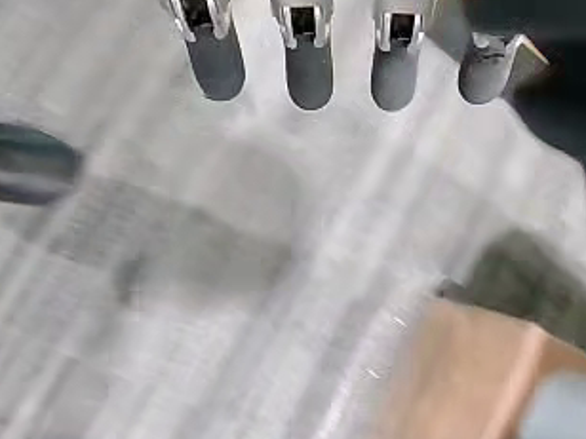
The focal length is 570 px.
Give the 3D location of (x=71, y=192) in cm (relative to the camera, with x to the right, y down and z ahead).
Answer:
(-19.4, -2.4, 54.4)

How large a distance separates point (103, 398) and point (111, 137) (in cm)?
23.6

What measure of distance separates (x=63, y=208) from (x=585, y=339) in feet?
1.992

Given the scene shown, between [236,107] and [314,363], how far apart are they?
27.0cm

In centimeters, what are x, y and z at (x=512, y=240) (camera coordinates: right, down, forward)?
(26.1, 2.6, 65.0)

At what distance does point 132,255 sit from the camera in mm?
556

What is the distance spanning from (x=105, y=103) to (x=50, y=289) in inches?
6.80

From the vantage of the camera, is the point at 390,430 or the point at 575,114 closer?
the point at 575,114

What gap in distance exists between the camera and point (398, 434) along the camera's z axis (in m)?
0.612

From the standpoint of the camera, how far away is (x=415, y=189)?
2.022ft

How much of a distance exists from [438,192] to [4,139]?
0.417 m

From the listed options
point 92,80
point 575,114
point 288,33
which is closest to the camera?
point 575,114

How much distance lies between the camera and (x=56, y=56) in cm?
53.9

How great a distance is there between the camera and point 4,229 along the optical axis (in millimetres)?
534

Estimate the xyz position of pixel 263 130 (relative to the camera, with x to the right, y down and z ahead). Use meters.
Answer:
(-0.027, -0.089, 0.577)

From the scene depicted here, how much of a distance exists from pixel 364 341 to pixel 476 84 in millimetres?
485

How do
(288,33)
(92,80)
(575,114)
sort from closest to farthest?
(575,114), (288,33), (92,80)

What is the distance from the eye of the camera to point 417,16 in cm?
14.9

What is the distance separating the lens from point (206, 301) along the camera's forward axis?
570mm

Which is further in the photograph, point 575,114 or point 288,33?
point 288,33

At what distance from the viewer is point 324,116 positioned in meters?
0.591

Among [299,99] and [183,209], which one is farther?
[183,209]

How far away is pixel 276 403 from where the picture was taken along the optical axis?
588 millimetres
